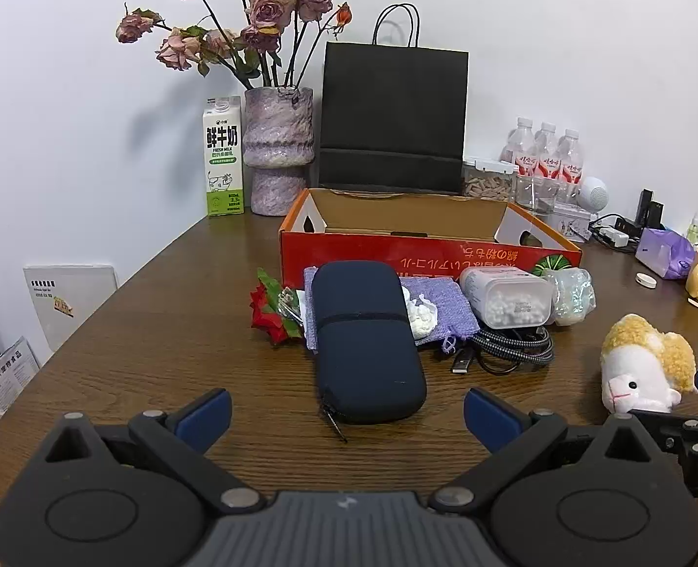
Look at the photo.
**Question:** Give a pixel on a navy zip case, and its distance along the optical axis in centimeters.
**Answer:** x=366, y=341, 25.3 cm

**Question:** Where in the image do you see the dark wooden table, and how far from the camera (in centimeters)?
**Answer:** x=166, y=316, 34.3 cm

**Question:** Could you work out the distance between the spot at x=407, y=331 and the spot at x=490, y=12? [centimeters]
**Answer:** 73.8 cm

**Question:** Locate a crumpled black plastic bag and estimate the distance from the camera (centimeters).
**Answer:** Not in the image

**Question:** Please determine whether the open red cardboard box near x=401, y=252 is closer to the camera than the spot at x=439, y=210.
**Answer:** Yep

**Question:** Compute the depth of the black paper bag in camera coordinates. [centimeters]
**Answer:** 60.2 cm

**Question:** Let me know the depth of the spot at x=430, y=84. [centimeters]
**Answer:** 56.8 cm

